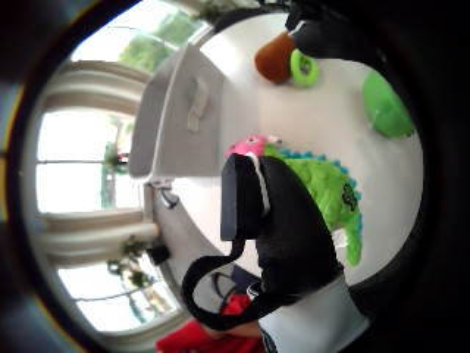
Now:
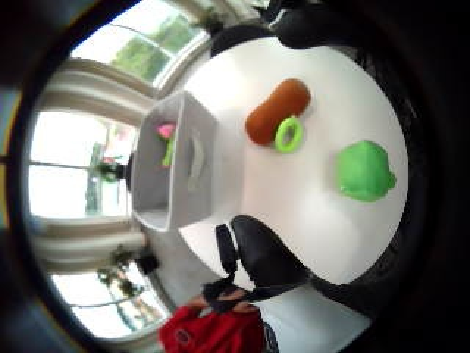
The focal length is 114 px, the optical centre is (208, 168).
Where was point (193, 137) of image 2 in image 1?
[195, 76]
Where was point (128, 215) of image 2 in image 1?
[141, 206]
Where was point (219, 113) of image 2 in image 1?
[225, 68]
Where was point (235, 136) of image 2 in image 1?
[246, 83]
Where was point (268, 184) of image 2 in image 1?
[293, 122]
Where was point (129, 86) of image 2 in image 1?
[136, 78]
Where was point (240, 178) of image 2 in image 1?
[256, 122]
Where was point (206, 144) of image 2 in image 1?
[212, 92]
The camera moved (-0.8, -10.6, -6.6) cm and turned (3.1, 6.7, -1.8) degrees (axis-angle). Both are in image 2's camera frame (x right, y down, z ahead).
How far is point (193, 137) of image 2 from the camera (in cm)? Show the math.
In image 1: (195, 76)
Lens distortion: too large to triangulate
Depth ≈ 27.5 cm
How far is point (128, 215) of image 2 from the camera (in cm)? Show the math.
In image 1: (141, 206)
Lens distortion: too large to triangulate
Depth ≈ 155.1 cm
